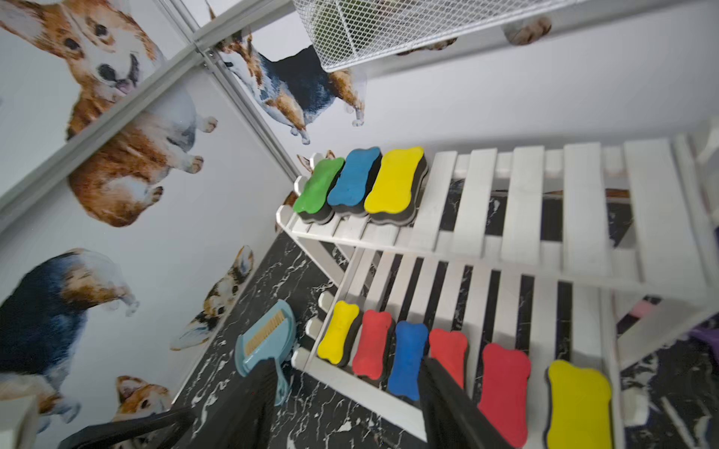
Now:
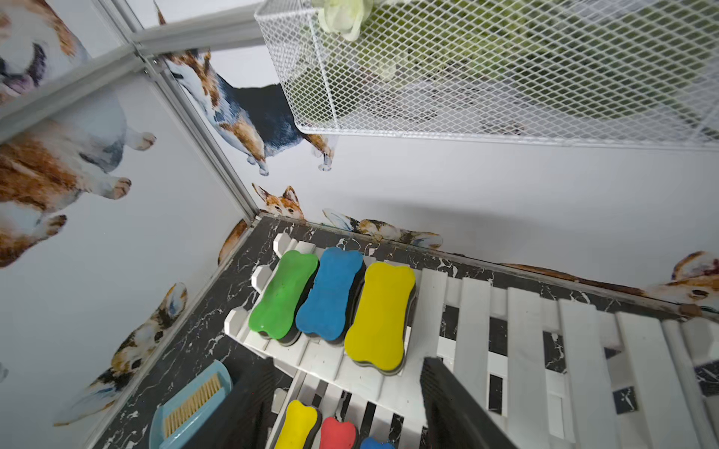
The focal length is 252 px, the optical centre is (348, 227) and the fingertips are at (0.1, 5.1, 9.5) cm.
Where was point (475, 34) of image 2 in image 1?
out of view
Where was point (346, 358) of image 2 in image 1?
[369, 224]
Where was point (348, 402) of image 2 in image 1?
[386, 302]
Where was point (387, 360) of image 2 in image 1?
[397, 205]
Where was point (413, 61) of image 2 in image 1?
out of view
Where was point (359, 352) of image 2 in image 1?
[375, 206]
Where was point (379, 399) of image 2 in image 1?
[395, 243]
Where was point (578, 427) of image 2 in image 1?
[568, 228]
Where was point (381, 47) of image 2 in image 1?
out of view
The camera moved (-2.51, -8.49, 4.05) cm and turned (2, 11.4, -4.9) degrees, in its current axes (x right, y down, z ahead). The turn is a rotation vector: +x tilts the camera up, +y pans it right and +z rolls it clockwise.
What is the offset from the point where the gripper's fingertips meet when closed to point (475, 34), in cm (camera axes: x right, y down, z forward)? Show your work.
Same point in image 1: out of view, so can't triangulate
Estimated depth ≈ 17.9 cm
Right of the camera ≈ 9.1 cm
Down from the camera ≈ -12.8 cm
Offset = (right, down, depth) - fingertips = (9.1, -12.8, 17.9) - (0.1, 5.1, 9.5) = (9.0, -17.9, 8.4) cm
Between the fingers? no
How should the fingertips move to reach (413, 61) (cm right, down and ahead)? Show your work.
Same point in image 1: out of view, so can't triangulate
Estimated depth ≈ 20.8 cm
Right of the camera ≈ 5.4 cm
Down from the camera ≈ -12.8 cm
Offset = (right, down, depth) - fingertips = (5.4, -12.8, 20.8) - (0.1, 5.1, 9.5) = (5.3, -17.9, 11.3) cm
Between the fingers? no
